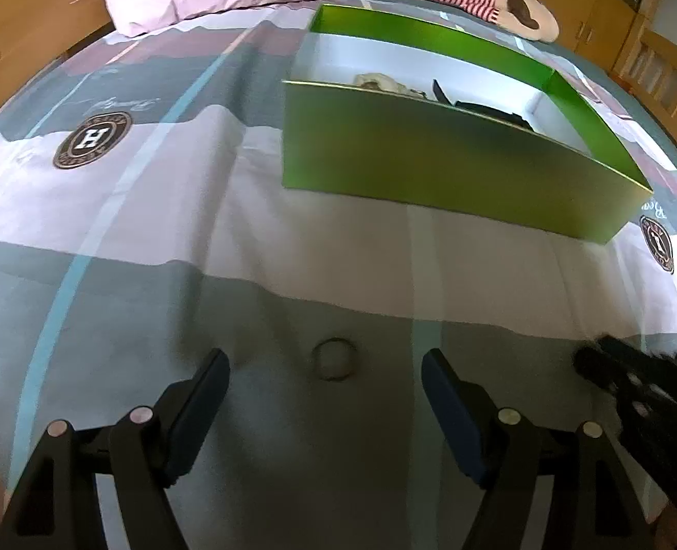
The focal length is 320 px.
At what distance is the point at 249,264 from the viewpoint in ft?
0.51

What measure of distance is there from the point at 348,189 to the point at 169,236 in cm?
10.5

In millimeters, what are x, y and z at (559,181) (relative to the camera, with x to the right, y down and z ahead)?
(139, -57, 156)

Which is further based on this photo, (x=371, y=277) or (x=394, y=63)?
(x=394, y=63)

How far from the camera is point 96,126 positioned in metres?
0.20

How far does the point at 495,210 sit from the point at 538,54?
0.73 metres

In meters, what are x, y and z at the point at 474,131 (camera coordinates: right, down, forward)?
(0.069, -0.072, 0.138)

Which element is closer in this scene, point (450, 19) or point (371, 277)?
point (371, 277)

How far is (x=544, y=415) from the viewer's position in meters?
0.13

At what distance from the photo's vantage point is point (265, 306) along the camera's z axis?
5.69 inches

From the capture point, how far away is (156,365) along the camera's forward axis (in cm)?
12.1

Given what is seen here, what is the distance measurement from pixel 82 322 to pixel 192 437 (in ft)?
0.35

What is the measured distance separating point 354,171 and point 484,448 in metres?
0.15

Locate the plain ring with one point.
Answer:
[335, 360]

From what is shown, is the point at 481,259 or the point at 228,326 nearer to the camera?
the point at 228,326

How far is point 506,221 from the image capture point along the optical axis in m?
0.20

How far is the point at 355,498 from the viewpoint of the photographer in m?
0.11

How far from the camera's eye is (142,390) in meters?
0.12
